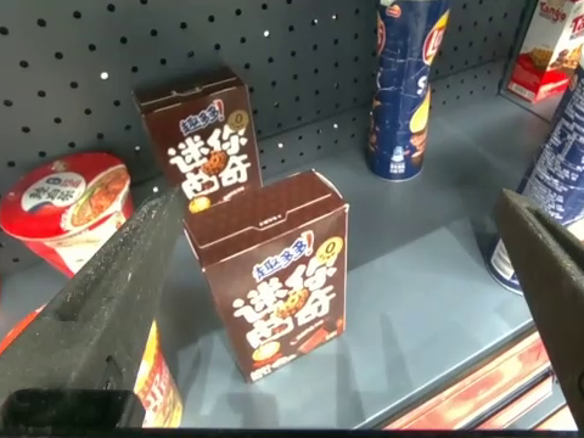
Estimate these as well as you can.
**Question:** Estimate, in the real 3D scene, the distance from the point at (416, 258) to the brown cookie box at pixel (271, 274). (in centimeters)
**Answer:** Close to 20.4 cm.

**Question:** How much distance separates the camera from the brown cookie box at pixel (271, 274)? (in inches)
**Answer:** 9.1 in or so.

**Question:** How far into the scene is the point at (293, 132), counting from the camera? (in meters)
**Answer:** The depth is 0.454 m.

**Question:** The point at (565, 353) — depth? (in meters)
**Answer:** 0.084 m from the camera.

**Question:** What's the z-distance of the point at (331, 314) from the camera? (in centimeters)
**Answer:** Its depth is about 30.1 cm.

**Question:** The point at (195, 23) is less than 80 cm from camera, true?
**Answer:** Yes

